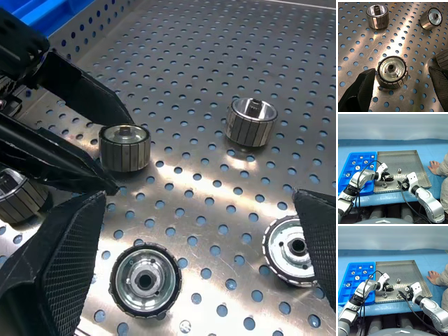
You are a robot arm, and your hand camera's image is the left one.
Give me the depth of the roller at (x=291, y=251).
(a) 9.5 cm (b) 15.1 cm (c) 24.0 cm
b
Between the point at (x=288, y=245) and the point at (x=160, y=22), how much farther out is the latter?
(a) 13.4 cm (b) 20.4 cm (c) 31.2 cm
b
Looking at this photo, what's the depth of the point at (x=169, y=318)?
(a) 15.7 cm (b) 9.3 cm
a
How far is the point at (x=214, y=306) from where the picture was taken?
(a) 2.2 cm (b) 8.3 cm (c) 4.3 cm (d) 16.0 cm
d
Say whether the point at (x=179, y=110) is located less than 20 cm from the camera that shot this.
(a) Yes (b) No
b
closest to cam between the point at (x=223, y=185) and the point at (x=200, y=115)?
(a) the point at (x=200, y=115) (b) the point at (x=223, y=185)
b
